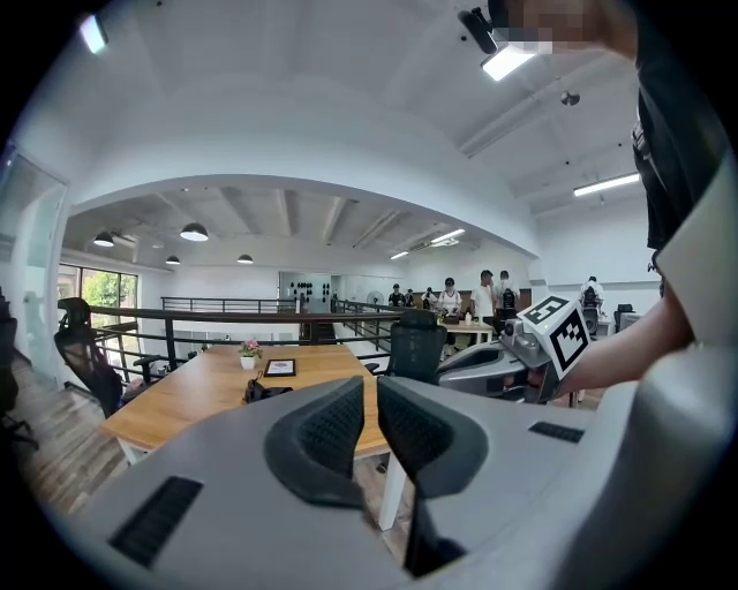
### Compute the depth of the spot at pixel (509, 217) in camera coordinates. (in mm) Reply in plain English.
In this image, the depth of the spot at pixel (509, 217) is roughly 2541 mm.

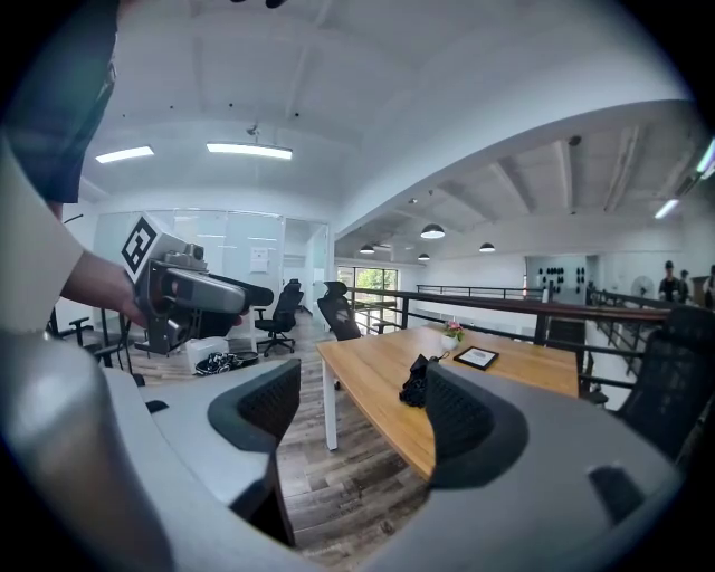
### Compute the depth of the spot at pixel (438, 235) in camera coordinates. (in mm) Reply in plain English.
In this image, the depth of the spot at pixel (438, 235) is roughly 3406 mm.

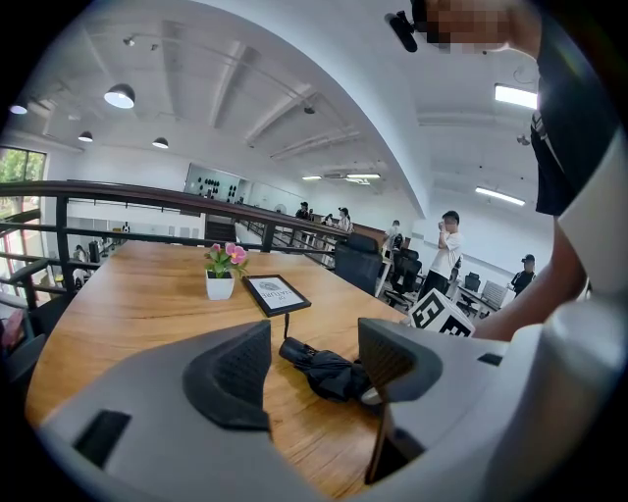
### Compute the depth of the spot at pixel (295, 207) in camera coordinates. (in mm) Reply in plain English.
In this image, the depth of the spot at pixel (295, 207) is roughly 5255 mm.

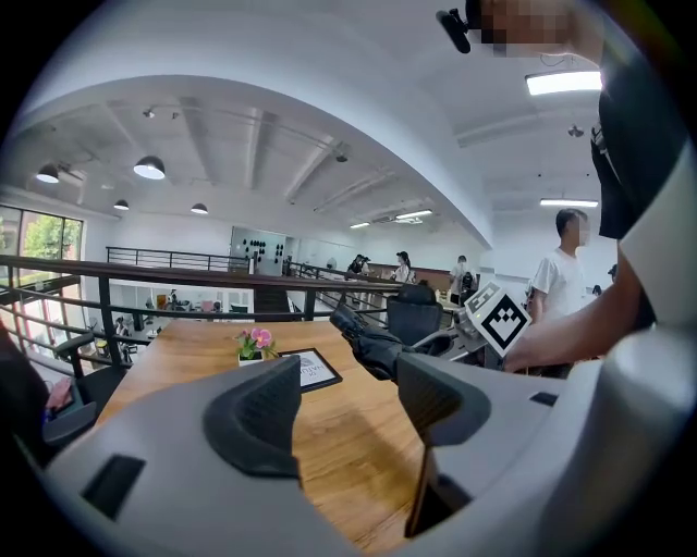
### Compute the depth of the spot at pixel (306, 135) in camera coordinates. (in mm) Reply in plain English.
In this image, the depth of the spot at pixel (306, 135) is roughly 2343 mm.

